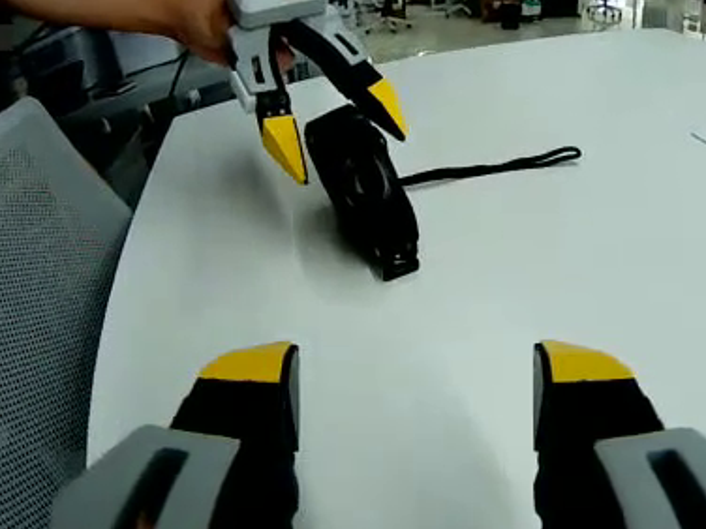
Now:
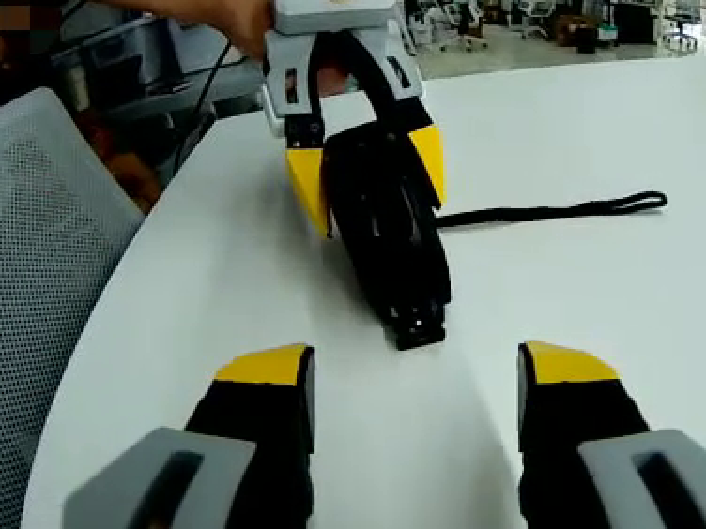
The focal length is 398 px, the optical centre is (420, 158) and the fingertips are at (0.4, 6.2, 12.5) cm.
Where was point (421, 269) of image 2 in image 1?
[394, 216]
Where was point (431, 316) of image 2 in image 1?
[407, 252]
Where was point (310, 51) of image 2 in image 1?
[268, 40]
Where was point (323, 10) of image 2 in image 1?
[279, 5]
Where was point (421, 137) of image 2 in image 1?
[381, 91]
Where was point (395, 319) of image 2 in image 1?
[379, 258]
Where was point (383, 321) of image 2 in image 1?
[369, 262]
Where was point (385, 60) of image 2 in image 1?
[334, 37]
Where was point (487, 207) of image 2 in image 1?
[432, 168]
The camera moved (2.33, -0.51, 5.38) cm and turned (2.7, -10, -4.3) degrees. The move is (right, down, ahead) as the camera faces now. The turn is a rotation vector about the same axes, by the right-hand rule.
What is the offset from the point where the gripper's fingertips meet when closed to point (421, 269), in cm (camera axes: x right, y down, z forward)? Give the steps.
Same point in image 1: (394, 216)
Lens distortion: small
With the camera's turn undone = (394, 216) rotated by (-2.7, 10, 4.3) degrees = (459, 236)
Disparity in x = 459 - 421 = 38 px
Pixels from centre = 459 - 420 = 39 px
Depth = (focal length * move right - pixels from centre * move ahead) / disparity = (398 * 2.33 - 39 * 5.38) / 38 = (927.34 - 209.82) / 38 = 717.52 / 38 = 18.9 cm
Right of the camera = (x - centre x) * depth / focal length = (421 - 420) * 18.9 / 398 = 0.0 cm
Down from the camera = (y - centre y) * depth / focal length = (269 - 158) * 18.9 / 398 = 5.3 cm
Offset = (right, down, depth) - fingertips = (0.0, 5.3, 18.9) - (0.4, 6.2, 12.5) = (-0.4, -0.9, 6.4) cm
Between the fingers? no
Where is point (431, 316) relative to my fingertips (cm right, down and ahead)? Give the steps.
Same point in image 1: (407, 252)
Lens distortion: too large to triangulate
Estimated depth ~ 17.6 cm
Right of the camera ~ 0.5 cm
Down from the camera ~ 7.4 cm
Offset = (right, down, depth) - fingertips = (0.5, 7.4, 17.6) - (0.4, 6.2, 12.5) = (0.1, 1.2, 5.1) cm
Between the fingers? no
